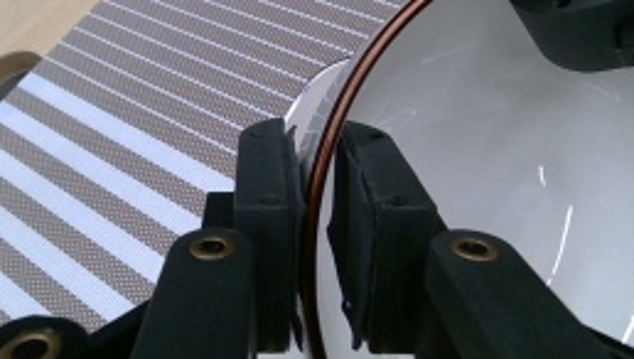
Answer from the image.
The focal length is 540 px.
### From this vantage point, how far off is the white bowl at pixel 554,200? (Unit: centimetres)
16.0cm.

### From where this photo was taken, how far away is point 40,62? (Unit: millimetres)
292mm.

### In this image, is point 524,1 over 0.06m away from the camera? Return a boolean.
True

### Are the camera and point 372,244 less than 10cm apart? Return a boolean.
True

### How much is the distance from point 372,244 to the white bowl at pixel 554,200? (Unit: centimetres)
10.4cm.

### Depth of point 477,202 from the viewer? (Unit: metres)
0.154m.

